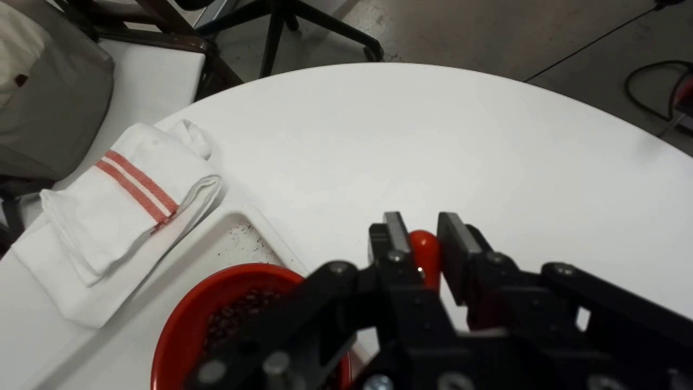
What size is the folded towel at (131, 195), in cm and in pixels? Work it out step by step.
True span ≈ 18.9 cm
Opposite edges: (44, 288), (182, 141)
Span in pixels = √((182 - 44)² + (288 - 141)²) = 202 px
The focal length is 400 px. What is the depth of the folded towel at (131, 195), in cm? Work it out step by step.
Depth = focal length × true span / span in pixels = 400 × 18.9 / 202 = 37.4 cm
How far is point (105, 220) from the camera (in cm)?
38.1
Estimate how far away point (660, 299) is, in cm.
31.8
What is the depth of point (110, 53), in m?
0.792
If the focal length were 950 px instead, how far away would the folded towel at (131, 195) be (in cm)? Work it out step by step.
Depth = focal length × true span / span in pixels = 950 × 18.9 / 202 = 88.9 cm
